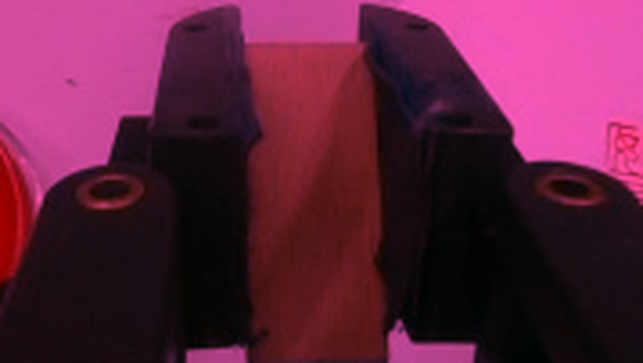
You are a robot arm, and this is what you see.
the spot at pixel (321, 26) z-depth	0.21 meters
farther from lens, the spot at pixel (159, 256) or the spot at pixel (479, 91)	the spot at pixel (479, 91)
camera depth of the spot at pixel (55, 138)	0.20 meters
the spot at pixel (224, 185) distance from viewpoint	0.08 meters
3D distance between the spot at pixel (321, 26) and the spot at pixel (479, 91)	0.12 meters
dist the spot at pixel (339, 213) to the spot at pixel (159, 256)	0.03 meters
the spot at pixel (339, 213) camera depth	0.10 meters
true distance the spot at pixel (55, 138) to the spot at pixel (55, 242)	0.14 meters
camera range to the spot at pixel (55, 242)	0.07 meters
